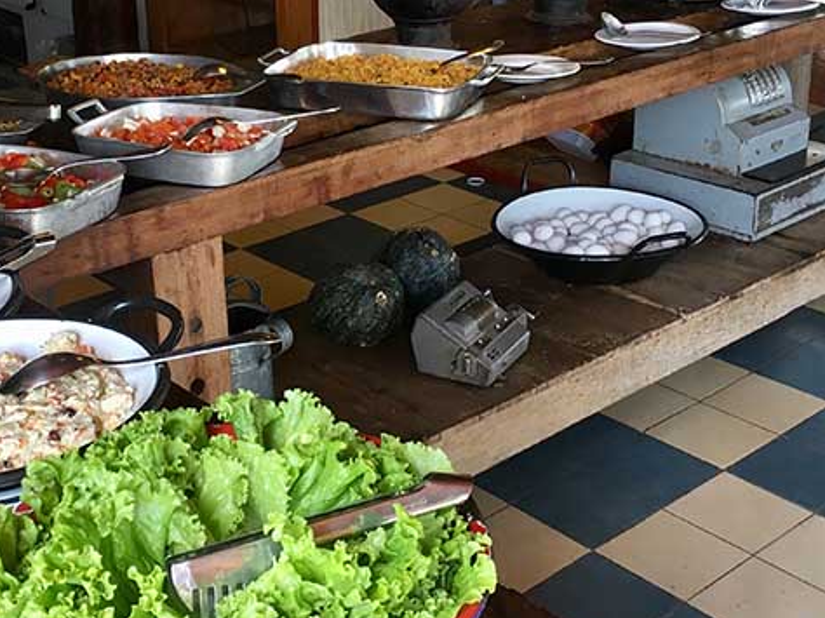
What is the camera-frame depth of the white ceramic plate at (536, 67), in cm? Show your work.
Edges: (492, 69), (581, 69)
Actual span across the line of sight ~ 17.7 cm
Span in the image = 581 - 492 = 89 px
Focal length ~ 1320 px
Distance = focal length * actual span / span in the image = 1320 * 17.7 / 89 = 262.5 cm
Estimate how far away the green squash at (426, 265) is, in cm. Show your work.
Edges: (402, 229), (438, 299)
Actual span across the line of sight ~ 17.6 cm
Span in the image = sqrt((438 - 402)**2 + (299 - 229)**2) = 79 px
Distance = focal length * actual span / span in the image = 1320 * 17.6 / 79 = 294.1 cm
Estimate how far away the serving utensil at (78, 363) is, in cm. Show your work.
Edges: (6, 379), (292, 331)
Actual span across the line of sight ~ 28.4 cm
Span in the image = sqrt((292 - 6)**2 + (379 - 331)**2) = 290 px
Distance = focal length * actual span / span in the image = 1320 * 28.4 / 290 = 129.3 cm
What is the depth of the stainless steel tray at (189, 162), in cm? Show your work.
Edges: (71, 133), (284, 149)
Actual span across the line of sight ~ 33.4 cm
Span in the image = sqrt((284 - 71)**2 + (149 - 133)**2) = 214 px
Distance = focal length * actual span / span in the image = 1320 * 33.4 / 214 = 206.0 cm
